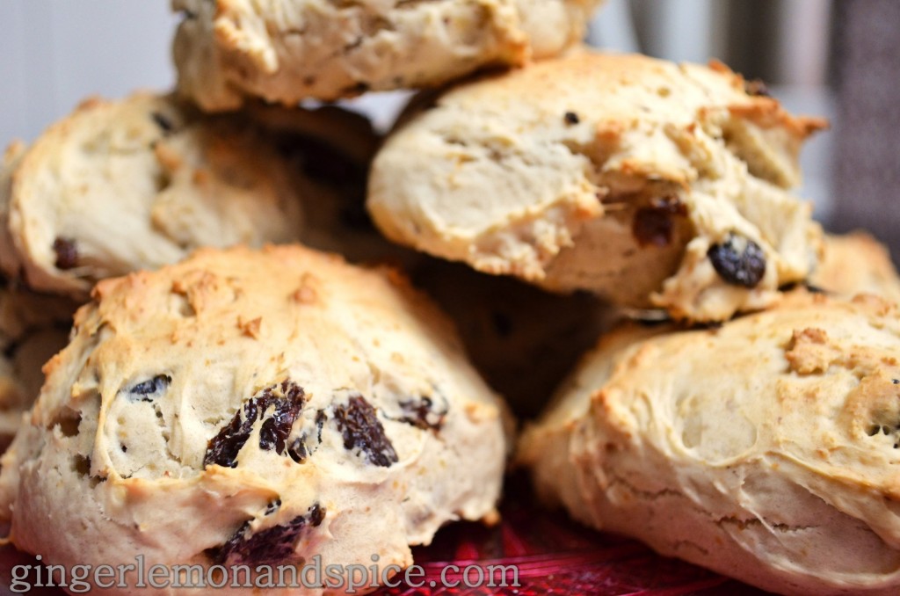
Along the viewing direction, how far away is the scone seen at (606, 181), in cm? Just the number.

19.0

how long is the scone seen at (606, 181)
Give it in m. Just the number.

0.070

